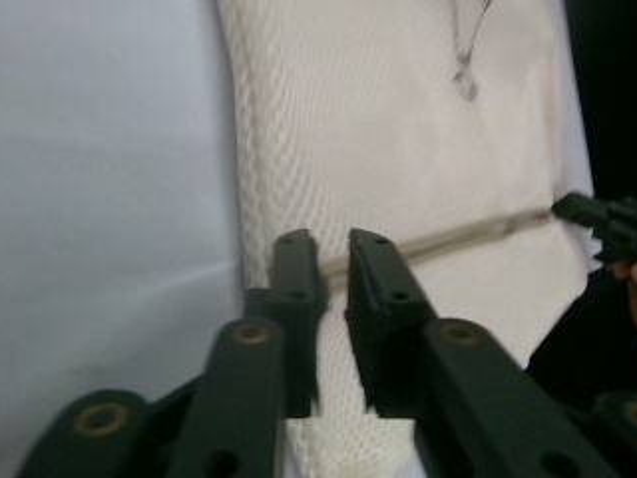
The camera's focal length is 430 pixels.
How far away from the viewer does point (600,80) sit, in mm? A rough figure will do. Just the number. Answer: 588
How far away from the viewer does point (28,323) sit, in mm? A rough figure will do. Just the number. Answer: 85
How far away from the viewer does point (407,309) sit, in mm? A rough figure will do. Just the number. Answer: 78
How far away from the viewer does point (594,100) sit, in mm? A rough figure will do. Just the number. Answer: 597
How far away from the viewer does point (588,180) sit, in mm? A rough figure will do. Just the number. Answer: 570
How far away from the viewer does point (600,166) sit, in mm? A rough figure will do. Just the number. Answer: 607
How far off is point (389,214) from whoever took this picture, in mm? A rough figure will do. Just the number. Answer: 196
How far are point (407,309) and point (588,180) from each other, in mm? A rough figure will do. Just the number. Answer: 597
